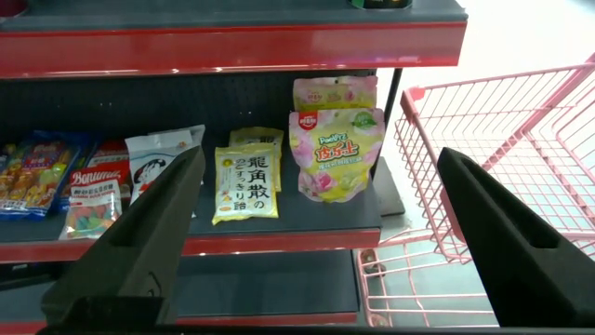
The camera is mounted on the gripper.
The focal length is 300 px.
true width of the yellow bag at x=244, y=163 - 4.8 inches
